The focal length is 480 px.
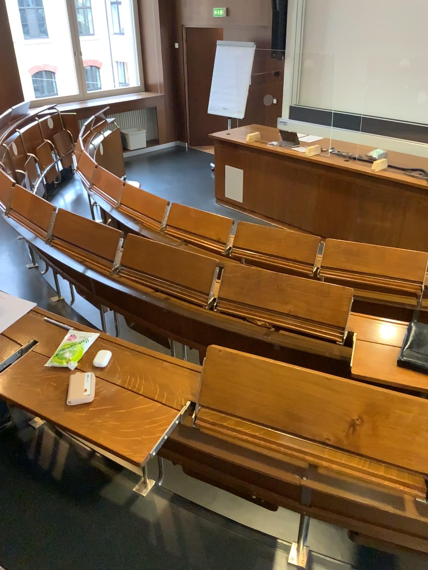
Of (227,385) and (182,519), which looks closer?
(227,385)

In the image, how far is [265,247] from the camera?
2861 millimetres

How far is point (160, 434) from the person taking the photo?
3.94 ft

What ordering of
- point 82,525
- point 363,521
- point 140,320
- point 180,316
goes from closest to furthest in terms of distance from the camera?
1. point 363,521
2. point 82,525
3. point 180,316
4. point 140,320

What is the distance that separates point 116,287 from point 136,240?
0.99ft

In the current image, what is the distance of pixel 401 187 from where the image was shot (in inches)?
179

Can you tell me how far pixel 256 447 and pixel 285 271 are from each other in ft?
5.61

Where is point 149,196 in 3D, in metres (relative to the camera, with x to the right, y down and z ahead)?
(-0.46, -0.59, 3.41)

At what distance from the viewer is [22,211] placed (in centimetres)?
299

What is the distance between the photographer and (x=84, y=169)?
4.22m

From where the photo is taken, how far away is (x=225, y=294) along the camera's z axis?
6.77ft

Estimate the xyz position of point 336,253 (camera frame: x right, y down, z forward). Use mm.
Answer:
(690, -140, 2656)

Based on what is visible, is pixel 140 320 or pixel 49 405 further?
pixel 140 320

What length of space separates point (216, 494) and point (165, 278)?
1009mm

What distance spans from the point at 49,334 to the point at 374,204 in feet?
13.1

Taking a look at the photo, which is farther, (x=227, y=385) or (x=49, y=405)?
(x=49, y=405)

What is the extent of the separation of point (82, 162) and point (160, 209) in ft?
4.50

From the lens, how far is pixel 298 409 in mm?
1146

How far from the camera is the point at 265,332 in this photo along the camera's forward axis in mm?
2111

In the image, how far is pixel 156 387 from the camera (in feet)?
4.41

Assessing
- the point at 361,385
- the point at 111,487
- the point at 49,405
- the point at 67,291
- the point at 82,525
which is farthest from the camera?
the point at 67,291

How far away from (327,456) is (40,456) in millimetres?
1447

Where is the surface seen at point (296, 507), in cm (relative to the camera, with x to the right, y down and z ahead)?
(27, 75, 156)
